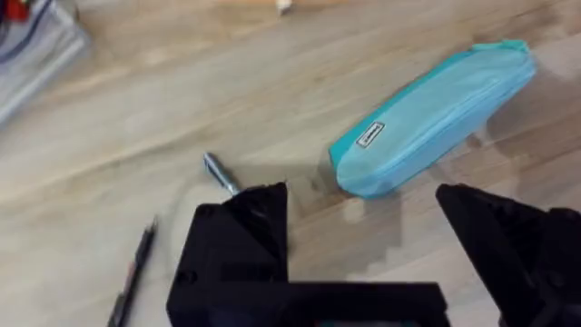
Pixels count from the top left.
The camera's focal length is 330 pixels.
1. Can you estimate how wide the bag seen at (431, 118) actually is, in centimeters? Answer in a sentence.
The bag seen at (431, 118) is approximately 8 centimeters in width.
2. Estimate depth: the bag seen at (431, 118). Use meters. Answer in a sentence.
Relative to the camera, the bag seen at (431, 118) sits at a depth of 0.30 meters.
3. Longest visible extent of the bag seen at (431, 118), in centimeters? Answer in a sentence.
Lengthwise, the bag seen at (431, 118) comes in at around 25 centimeters.
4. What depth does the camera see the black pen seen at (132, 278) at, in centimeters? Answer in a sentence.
The black pen seen at (132, 278) has a depth from the camera of 36 centimeters.
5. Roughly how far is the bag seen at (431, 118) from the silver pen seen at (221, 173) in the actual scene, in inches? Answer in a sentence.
The bag seen at (431, 118) and the silver pen seen at (221, 173) sit about 9 inches from each other.
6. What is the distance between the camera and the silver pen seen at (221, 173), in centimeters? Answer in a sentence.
The camera sees the silver pen seen at (221, 173) at a depth of 37 centimeters.
